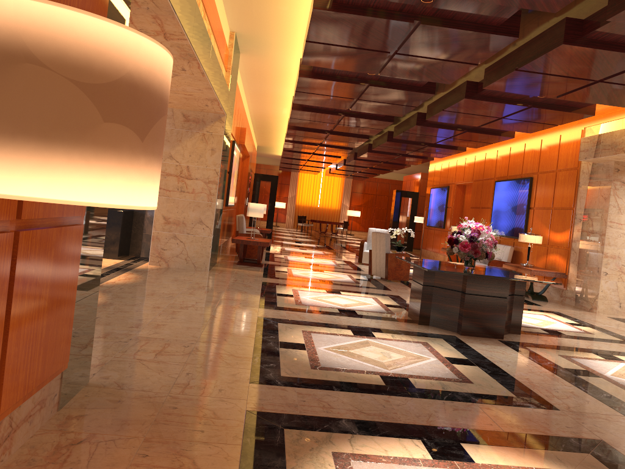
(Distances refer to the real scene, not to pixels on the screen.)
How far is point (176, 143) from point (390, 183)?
25999 millimetres

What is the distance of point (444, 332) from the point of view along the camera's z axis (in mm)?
6391

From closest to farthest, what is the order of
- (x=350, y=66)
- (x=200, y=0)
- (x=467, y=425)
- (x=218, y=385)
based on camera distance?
(x=467, y=425) < (x=218, y=385) < (x=200, y=0) < (x=350, y=66)

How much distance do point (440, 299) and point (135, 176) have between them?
251 inches

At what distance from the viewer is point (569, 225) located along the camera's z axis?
10.7 m

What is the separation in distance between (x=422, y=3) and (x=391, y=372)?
3.47 m

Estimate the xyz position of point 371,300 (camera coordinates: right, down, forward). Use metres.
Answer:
(0.89, 1.33, 8.18)

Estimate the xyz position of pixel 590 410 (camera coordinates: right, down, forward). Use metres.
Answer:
(2.09, 1.49, 4.06)

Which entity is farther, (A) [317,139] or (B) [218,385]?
(A) [317,139]

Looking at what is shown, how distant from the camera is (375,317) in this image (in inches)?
269

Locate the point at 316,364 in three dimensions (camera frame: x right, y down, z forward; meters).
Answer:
(0.03, 1.25, 4.47)

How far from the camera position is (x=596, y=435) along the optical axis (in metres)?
3.55

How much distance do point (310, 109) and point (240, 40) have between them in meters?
2.14

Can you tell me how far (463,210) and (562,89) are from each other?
10630 millimetres

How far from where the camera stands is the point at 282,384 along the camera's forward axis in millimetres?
3867

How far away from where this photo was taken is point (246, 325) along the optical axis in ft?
18.3

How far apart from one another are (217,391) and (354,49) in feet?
15.0

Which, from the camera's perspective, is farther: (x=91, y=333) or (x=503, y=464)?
(x=91, y=333)

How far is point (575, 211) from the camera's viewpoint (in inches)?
419

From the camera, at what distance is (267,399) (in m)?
3.53

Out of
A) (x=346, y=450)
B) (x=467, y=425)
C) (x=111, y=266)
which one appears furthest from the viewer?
(x=111, y=266)

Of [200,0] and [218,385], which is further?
[200,0]

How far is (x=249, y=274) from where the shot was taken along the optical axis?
960cm
